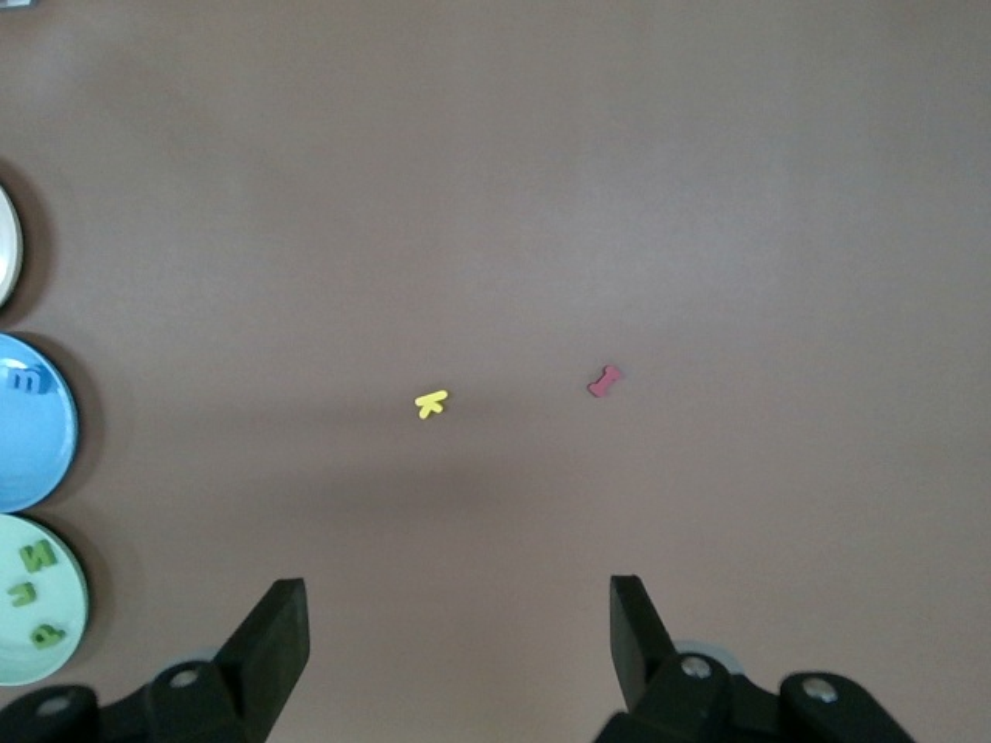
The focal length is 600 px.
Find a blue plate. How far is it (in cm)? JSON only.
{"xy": [39, 421], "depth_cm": 65.4}
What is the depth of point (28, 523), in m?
0.658
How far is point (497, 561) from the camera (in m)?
0.628
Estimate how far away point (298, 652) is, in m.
0.144
